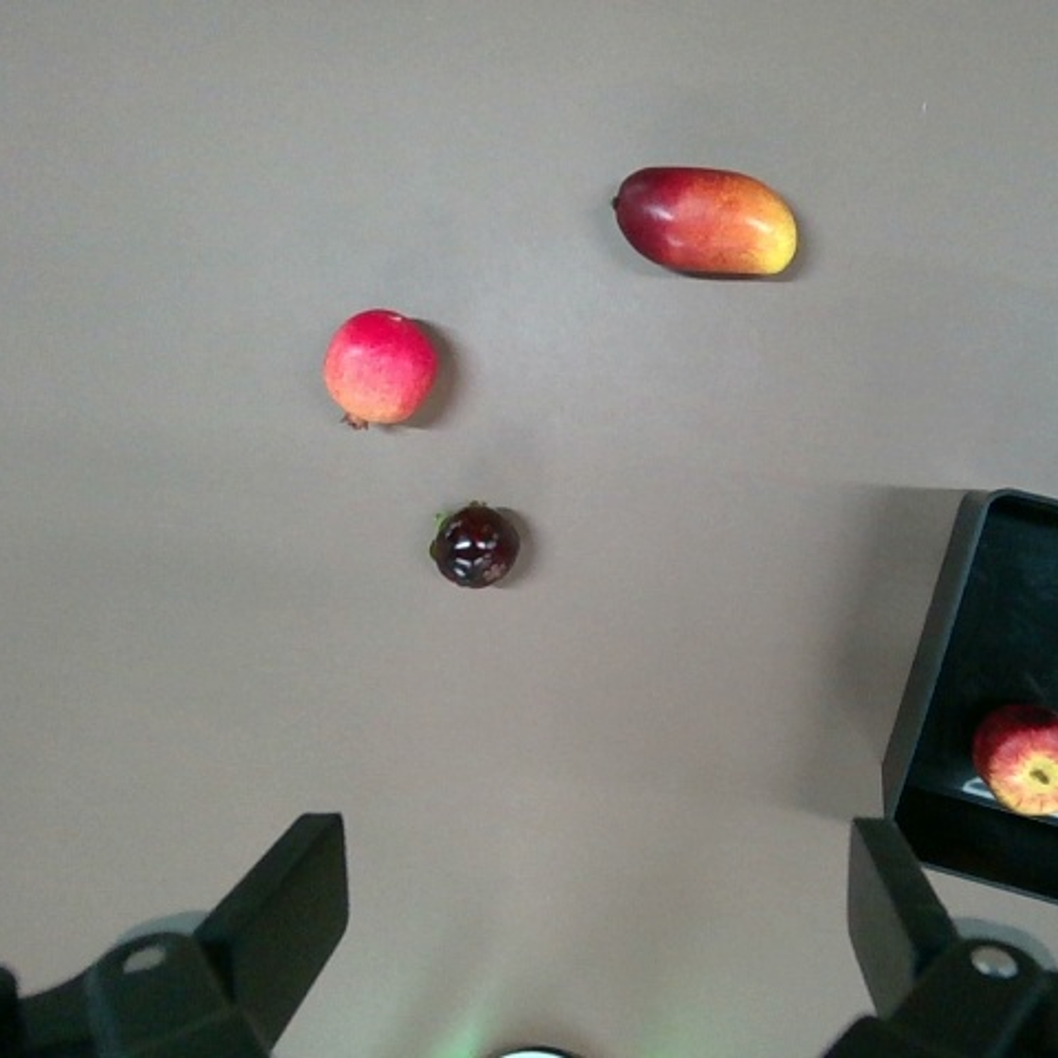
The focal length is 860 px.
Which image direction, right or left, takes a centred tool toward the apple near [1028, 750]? right
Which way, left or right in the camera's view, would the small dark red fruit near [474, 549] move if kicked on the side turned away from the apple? right
